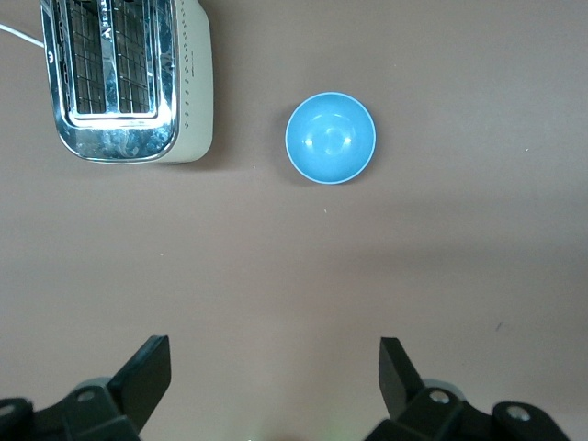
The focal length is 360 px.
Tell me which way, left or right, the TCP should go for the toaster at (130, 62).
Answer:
Left
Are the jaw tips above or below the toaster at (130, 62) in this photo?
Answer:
Below
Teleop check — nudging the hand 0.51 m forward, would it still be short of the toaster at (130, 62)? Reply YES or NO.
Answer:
NO
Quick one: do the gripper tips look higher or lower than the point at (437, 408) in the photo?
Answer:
Higher
